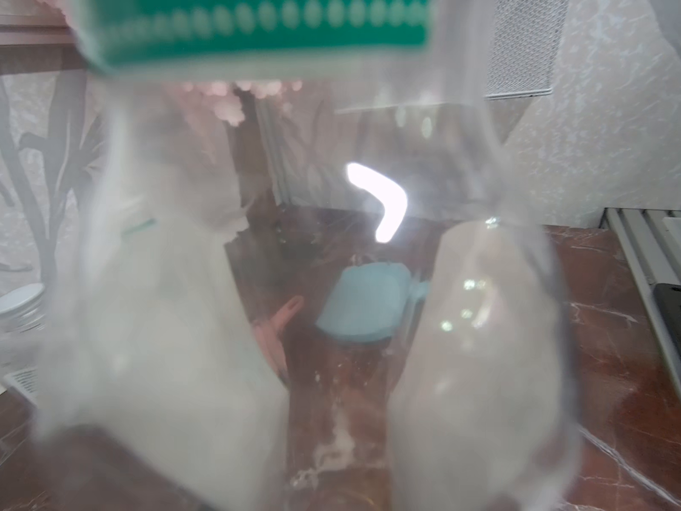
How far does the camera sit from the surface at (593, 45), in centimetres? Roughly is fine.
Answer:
About 43 centimetres.
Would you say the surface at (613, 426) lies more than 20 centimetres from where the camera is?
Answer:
Yes.
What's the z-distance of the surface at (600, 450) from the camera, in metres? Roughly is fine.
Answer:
About 0.23 metres.
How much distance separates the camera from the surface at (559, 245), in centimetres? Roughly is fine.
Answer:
About 46 centimetres.
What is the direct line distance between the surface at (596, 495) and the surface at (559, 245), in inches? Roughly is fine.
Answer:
About 14 inches.
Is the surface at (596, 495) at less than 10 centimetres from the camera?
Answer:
No.
